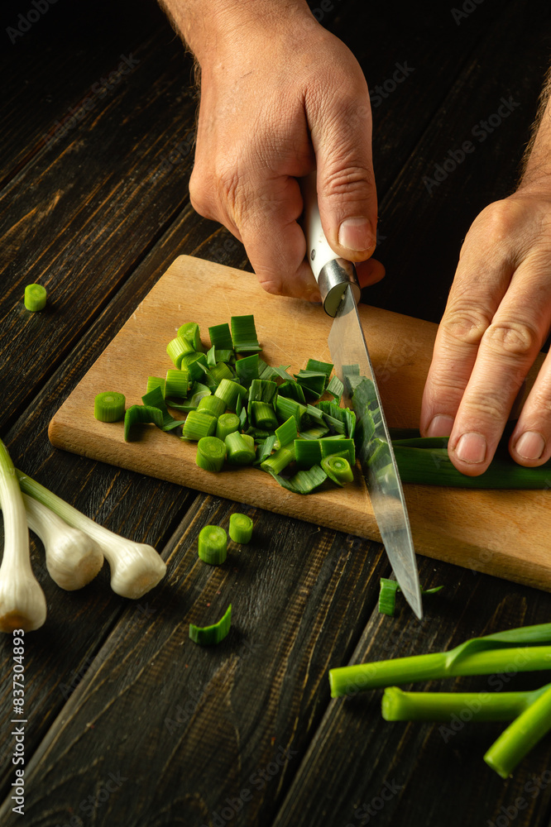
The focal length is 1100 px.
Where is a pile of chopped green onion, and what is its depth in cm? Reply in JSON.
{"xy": [251, 409], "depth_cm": 45.8}
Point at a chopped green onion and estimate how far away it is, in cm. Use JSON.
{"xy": [303, 480], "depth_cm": 43.8}
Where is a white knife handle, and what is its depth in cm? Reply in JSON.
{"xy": [323, 253], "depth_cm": 48.3}
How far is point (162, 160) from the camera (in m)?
0.584
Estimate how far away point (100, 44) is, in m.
0.639
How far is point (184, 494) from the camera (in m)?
0.443
